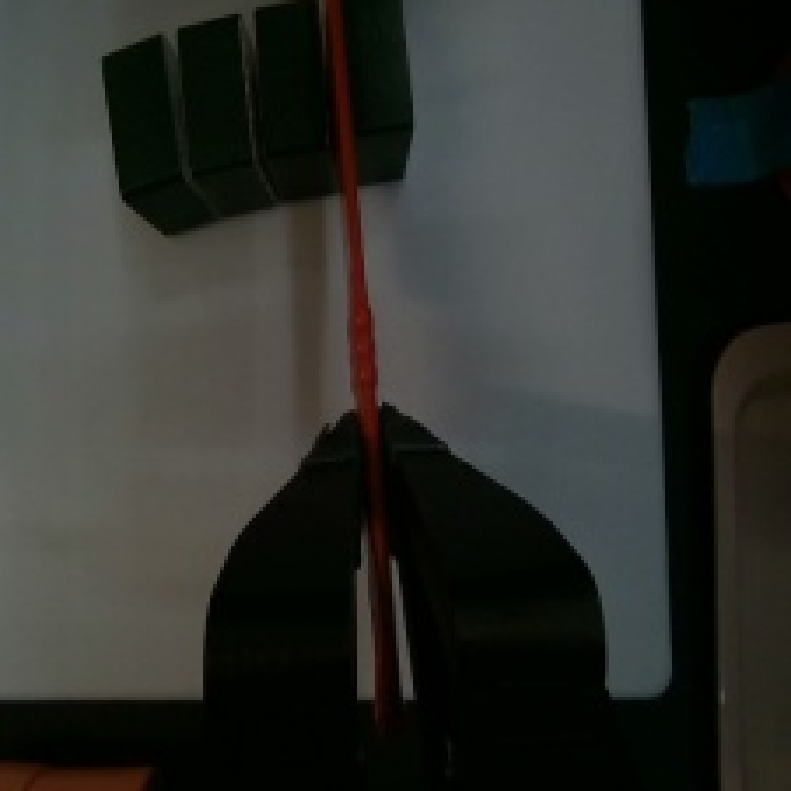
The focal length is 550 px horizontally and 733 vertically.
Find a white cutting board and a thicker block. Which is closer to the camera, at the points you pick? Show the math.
White cutting board: at (110, 400), depth: about 20.5 cm
Thicker block: at (138, 82), depth: about 17.1 cm
Compare the depths: 17.1 < 20.5
Closer: thicker block
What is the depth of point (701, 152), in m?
0.20
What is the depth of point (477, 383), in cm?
19.6
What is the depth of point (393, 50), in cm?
16.0
